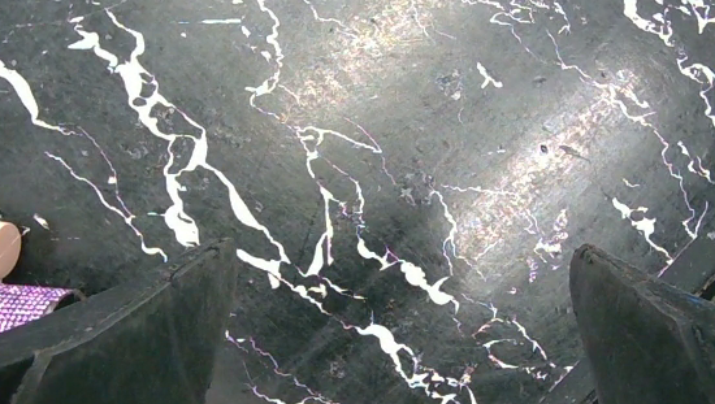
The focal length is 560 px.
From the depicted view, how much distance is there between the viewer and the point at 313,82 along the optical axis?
0.267 m

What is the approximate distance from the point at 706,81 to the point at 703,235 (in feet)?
0.256

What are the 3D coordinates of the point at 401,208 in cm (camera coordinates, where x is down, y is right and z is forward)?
(0.3, 2.1, 26.9)

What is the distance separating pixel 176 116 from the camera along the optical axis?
0.880 ft

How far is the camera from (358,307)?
10.73 inches

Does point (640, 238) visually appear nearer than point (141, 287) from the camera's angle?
No

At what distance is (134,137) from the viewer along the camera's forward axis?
26.9 centimetres

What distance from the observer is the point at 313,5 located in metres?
0.264

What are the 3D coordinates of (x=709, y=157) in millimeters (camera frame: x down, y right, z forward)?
(-22, 177, 266)

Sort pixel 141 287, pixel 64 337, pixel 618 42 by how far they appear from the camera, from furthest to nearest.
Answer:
pixel 618 42 → pixel 141 287 → pixel 64 337

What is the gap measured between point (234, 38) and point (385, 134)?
8.3 cm

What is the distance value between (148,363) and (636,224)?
241 mm

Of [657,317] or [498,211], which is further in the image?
[498,211]

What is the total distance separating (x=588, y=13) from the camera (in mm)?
263

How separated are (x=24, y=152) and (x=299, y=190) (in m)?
0.127

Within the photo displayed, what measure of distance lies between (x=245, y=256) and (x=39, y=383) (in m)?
0.197

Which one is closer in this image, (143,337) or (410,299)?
(143,337)

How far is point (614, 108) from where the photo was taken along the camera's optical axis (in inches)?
10.44

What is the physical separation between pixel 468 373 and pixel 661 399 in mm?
187

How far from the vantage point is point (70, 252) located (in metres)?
0.273

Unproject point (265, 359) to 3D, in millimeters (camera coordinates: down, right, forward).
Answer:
(75, -43, 275)

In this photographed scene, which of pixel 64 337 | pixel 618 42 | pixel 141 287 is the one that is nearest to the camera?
pixel 64 337

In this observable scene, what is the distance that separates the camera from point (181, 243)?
272 millimetres
